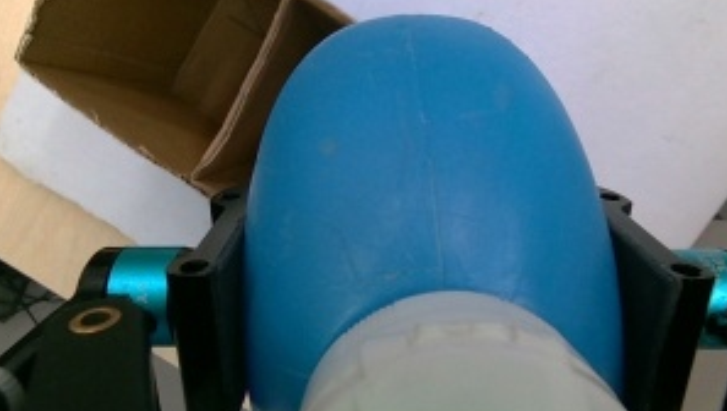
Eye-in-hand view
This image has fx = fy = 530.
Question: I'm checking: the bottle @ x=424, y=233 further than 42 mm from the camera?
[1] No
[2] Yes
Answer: [2] Yes

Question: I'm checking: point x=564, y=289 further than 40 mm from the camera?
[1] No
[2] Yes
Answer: [2] Yes

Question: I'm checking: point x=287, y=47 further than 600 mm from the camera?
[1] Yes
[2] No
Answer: [2] No

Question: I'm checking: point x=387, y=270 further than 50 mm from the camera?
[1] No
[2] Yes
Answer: [2] Yes

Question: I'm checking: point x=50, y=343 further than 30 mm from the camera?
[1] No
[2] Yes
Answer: [2] Yes

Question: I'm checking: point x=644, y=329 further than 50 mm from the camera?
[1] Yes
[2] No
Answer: [1] Yes

